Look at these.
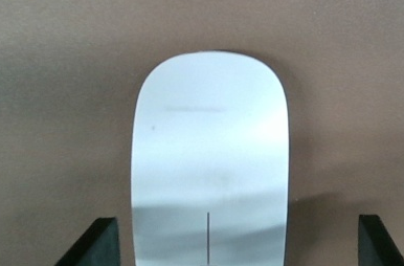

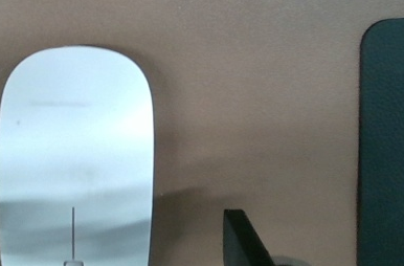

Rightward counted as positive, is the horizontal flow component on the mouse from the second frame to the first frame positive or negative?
positive
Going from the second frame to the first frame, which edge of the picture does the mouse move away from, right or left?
left
